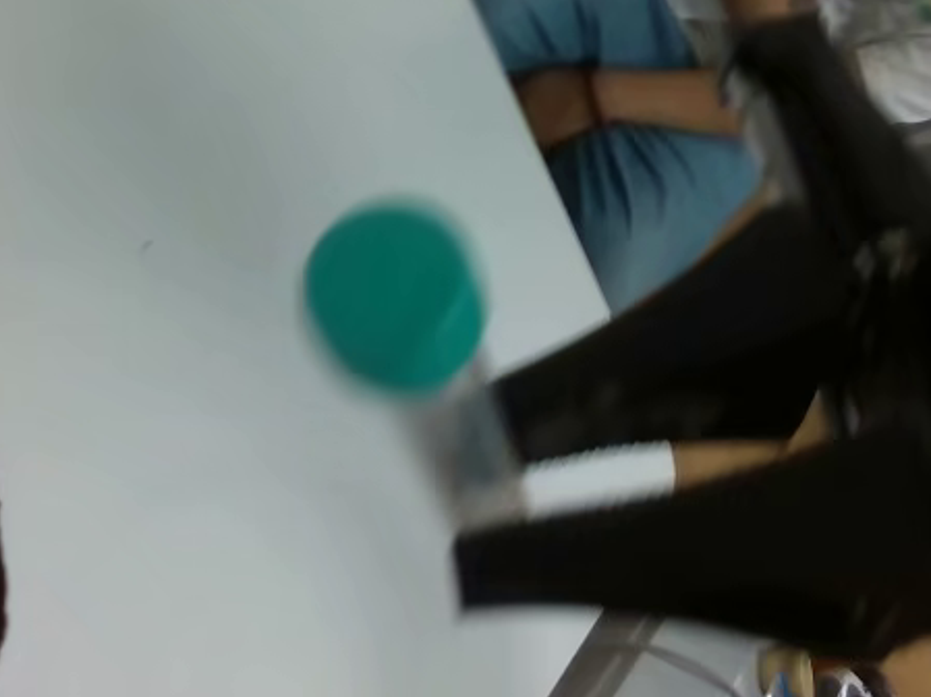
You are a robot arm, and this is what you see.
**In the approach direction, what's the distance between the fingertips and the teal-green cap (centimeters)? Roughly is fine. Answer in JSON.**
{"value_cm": 2}

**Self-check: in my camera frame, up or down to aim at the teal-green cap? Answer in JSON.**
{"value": "up"}

